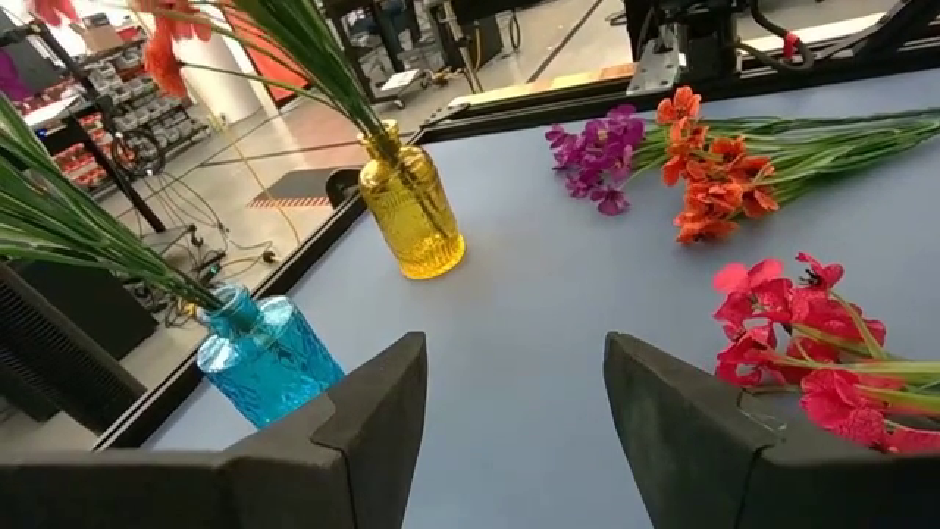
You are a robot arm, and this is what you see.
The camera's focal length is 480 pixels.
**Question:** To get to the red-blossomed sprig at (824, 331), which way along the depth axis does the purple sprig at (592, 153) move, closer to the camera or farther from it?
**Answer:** closer

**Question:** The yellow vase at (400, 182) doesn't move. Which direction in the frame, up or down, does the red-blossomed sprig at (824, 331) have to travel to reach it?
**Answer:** up

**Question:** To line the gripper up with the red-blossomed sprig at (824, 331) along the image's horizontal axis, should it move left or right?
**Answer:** right

